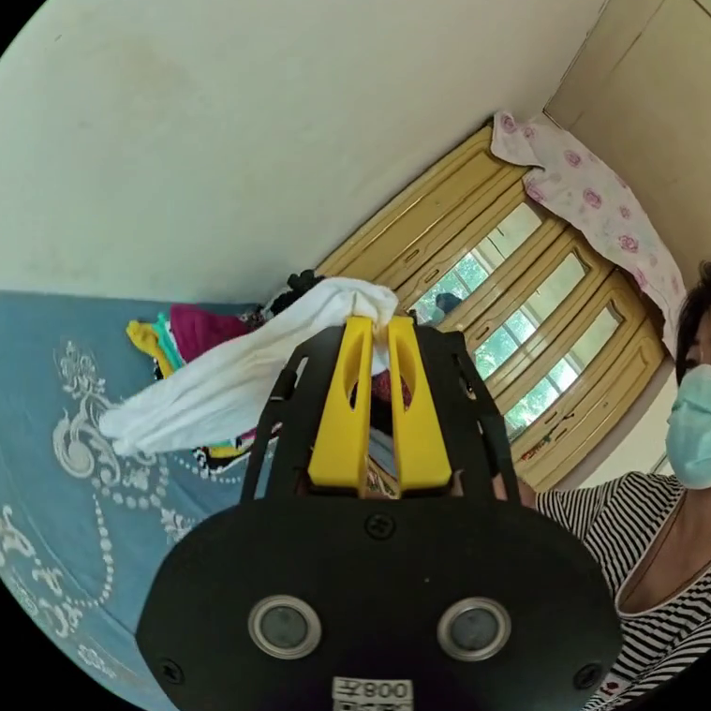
larger camera distance the surface at 286,126 or the surface at 565,235	The surface at 565,235.
direct distance the surface at 351,96–the surface at 286,126	19 centimeters.
more distant: the surface at 351,96 or the surface at 572,259	The surface at 572,259.
the surface at 215,506 camera depth	45 centimeters.
